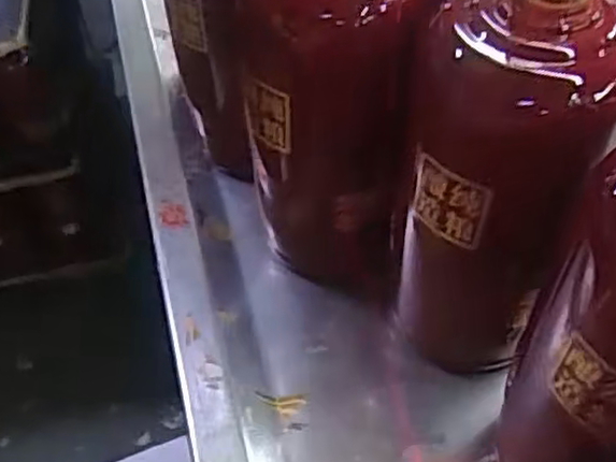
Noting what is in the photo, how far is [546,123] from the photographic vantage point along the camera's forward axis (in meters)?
0.26

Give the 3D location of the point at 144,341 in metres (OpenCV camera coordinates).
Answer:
(-0.281, 0.190, 1.257)

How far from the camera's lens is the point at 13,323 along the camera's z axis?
1.22 metres

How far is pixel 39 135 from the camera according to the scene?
3.501ft

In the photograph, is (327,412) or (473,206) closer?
(473,206)

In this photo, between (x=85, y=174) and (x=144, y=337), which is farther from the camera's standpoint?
(x=144, y=337)

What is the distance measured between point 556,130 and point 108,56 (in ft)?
4.87

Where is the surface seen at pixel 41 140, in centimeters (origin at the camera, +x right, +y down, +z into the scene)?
(-38.7, -13.1, 106.8)

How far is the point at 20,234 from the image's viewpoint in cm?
116.5

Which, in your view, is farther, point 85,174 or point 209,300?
point 85,174

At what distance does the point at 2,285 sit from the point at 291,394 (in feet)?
3.23

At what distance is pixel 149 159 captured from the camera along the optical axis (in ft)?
1.50

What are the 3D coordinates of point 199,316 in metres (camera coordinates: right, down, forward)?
(-0.055, 0.044, 0.374)

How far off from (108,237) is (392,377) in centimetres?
92.5

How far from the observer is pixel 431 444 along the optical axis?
33.4 centimetres

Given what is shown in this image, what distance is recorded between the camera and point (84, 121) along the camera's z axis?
1.08m

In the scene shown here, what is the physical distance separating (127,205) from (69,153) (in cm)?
14.6

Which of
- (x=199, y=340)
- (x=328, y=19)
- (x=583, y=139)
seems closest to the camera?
(x=583, y=139)

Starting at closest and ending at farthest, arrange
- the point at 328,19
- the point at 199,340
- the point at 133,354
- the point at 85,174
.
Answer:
the point at 328,19
the point at 199,340
the point at 85,174
the point at 133,354

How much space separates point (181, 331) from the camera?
1.199 feet

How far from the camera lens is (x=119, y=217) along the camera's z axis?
118.7 centimetres

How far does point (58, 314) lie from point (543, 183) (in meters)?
1.09

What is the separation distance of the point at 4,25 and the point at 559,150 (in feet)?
2.74
